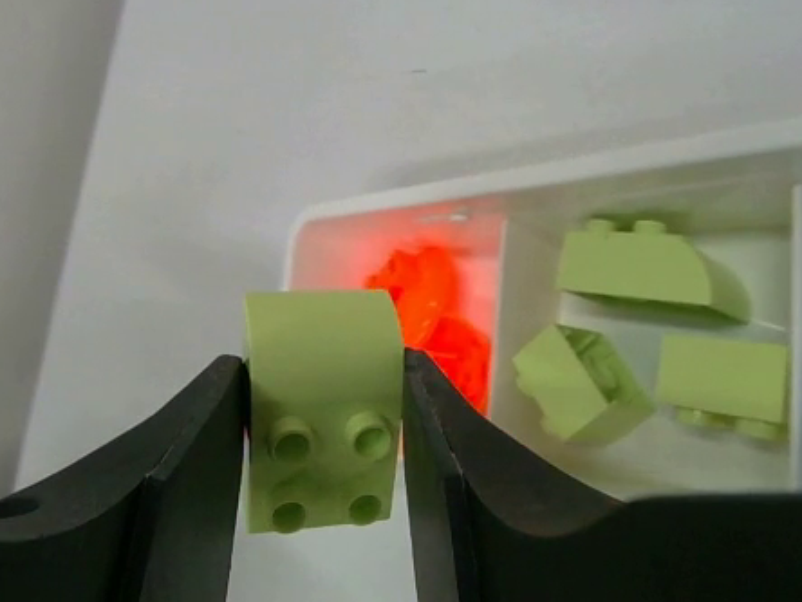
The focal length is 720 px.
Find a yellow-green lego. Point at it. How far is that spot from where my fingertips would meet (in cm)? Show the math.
Where the fingertips would meet: pixel (325, 368), depth ~ 14.9 cm
Yellow-green lego: pixel (324, 351), depth ~ 13.6 cm
Forward = object depth - fingertip depth = 13.6 - 14.9 = -1.3 cm
Right of the fingertips ~ 0.0 cm
Down from the fingertips ~ -0.5 cm
Distance = sqrt(forward**2 + right**2 + down**2) = sqrt((-1.3)**2 + 0.0**2 + (-0.5)**2) = 1.4 cm
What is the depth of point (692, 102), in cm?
23.8
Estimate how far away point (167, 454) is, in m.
0.092
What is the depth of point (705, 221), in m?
0.207
